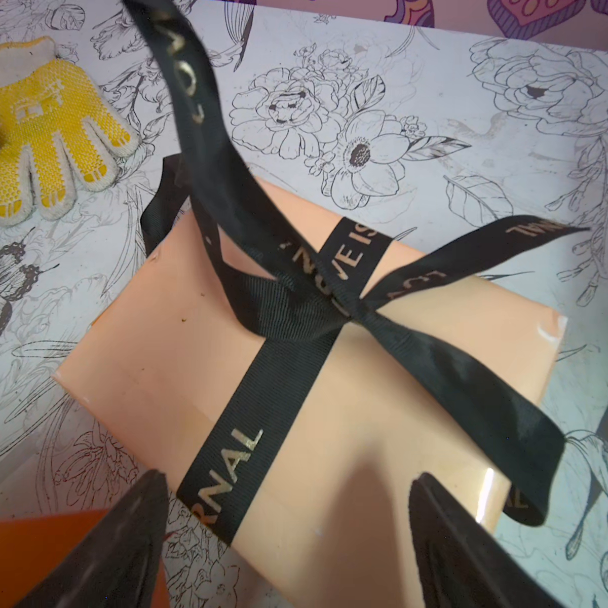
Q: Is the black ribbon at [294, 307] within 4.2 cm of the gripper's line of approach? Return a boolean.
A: True
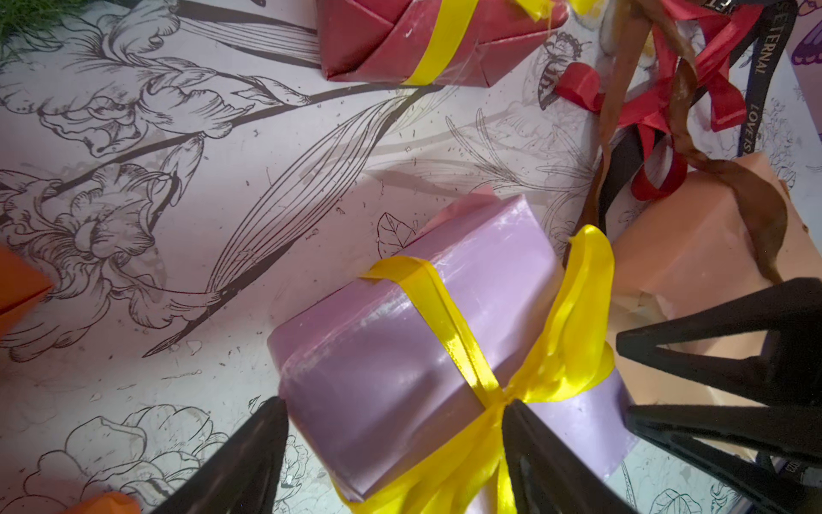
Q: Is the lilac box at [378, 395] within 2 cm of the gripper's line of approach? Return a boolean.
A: True
